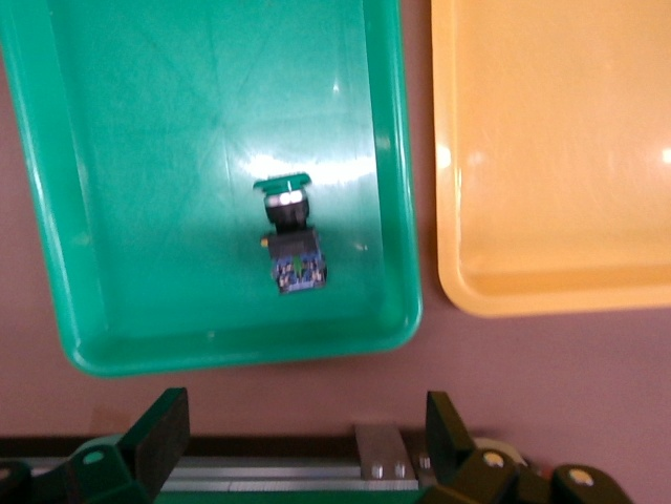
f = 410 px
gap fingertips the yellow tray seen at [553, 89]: 27.1 centimetres
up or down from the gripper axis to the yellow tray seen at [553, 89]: up
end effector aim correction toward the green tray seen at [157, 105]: 11.4 centimetres to the left / 14.9 centimetres up
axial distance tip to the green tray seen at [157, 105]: 13.8 centimetres
